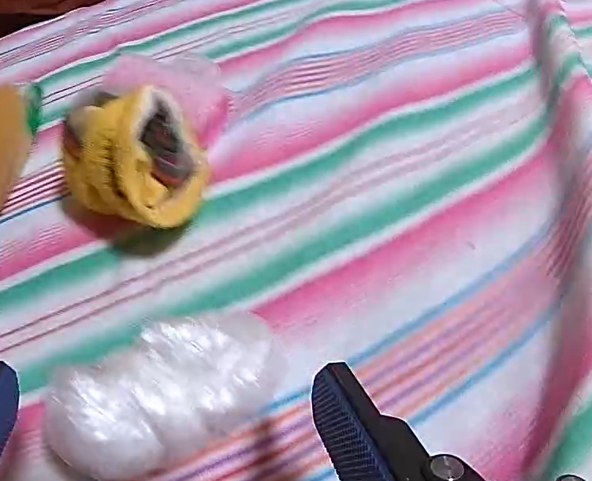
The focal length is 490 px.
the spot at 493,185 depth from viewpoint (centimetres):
22.9
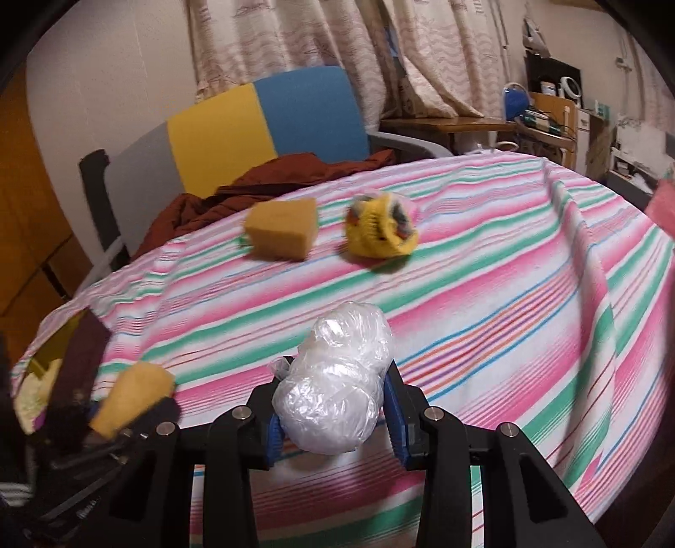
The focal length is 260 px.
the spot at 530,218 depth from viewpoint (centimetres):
24.6
